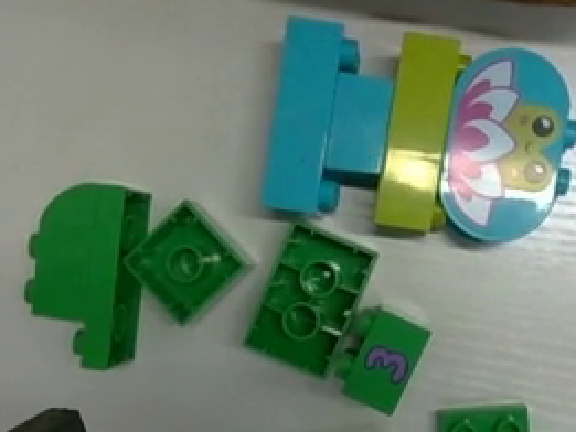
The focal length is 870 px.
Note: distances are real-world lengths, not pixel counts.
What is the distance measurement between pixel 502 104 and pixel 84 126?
15.2cm

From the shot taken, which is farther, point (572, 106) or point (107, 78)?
point (107, 78)

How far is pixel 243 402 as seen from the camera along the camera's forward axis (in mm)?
319

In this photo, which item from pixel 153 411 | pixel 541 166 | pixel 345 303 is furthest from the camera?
pixel 153 411

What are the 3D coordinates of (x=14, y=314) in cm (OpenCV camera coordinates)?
(-10.2, 3.7, 33.2)

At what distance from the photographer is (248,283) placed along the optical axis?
32.0cm

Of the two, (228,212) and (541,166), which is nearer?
(541,166)

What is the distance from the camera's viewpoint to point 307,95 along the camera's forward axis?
0.954ft

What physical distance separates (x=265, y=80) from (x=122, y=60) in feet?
0.176

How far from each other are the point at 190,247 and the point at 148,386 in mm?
60

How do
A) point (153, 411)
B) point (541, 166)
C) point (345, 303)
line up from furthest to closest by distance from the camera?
point (153, 411), point (345, 303), point (541, 166)

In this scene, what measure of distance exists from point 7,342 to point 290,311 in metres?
0.111

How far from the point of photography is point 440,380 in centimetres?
31.0

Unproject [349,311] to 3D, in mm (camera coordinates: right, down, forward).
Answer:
(21, 33, 294)

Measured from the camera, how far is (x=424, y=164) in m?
0.284

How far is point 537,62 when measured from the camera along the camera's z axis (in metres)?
0.282

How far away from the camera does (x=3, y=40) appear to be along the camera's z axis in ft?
1.108

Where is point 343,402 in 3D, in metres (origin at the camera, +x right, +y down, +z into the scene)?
(0.020, 0.069, 0.314)

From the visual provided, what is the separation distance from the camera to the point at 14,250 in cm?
33.3

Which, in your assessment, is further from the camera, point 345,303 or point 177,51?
point 177,51

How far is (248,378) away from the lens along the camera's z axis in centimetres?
31.9

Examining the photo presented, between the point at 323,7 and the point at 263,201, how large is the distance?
0.263ft

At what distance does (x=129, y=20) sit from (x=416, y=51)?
11.1 centimetres
